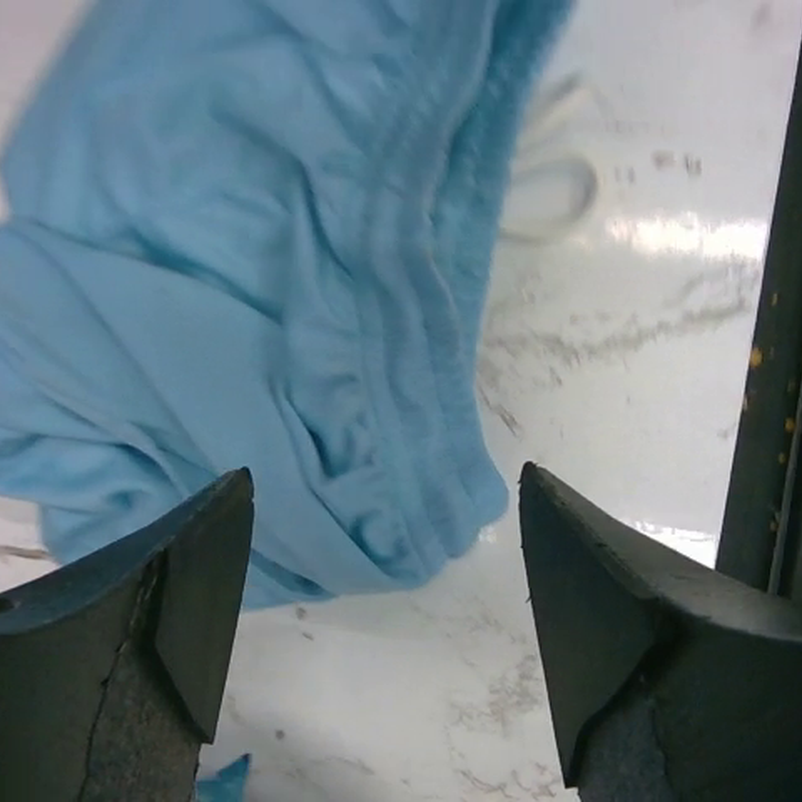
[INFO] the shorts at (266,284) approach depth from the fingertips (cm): 15
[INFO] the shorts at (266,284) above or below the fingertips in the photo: above
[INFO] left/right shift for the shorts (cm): left 6
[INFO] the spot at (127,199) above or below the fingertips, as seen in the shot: above
